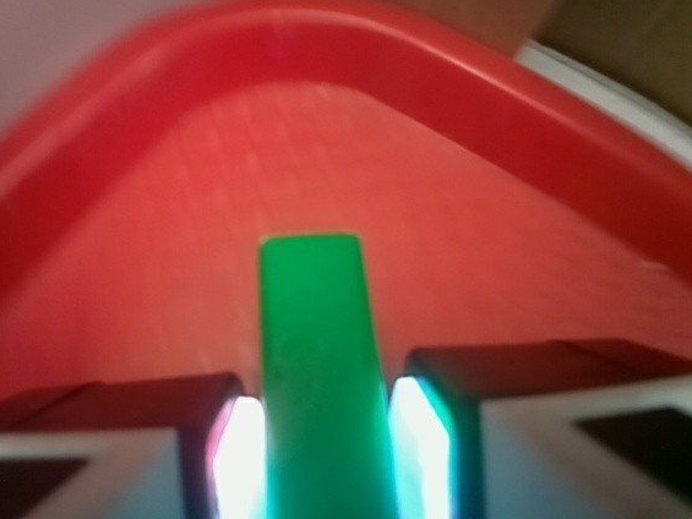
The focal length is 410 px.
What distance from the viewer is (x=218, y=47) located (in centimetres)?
9.2

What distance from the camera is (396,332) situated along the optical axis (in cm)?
8.5

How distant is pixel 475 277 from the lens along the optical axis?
0.091m

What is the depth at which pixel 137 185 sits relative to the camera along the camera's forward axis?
8.9 cm

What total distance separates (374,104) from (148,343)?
0.257 feet

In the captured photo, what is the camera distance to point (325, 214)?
9.2 centimetres

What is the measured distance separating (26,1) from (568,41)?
5.71 inches

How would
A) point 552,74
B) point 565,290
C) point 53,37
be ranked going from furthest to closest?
point 552,74
point 565,290
point 53,37

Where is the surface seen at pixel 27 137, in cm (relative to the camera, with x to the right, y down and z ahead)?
(-6.2, -2.4, 7.3)

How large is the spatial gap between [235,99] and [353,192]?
0.039 m

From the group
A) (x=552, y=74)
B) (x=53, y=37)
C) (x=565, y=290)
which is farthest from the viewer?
(x=552, y=74)

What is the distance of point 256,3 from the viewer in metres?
0.093

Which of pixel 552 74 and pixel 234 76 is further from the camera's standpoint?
pixel 552 74

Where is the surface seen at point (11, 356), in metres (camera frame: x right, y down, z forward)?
(-0.066, 0.019, 0.073)

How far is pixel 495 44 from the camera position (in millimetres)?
94

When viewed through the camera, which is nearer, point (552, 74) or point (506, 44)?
point (506, 44)

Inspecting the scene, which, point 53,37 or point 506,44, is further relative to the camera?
point 506,44

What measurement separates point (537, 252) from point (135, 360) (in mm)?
91

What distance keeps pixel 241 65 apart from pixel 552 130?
7.5 centimetres

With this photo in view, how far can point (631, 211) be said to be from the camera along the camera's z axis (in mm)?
94

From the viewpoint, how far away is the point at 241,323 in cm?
8.1

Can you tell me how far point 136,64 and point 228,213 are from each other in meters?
0.038

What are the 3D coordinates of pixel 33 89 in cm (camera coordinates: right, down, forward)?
(-6.3, -3.5, 7.5)
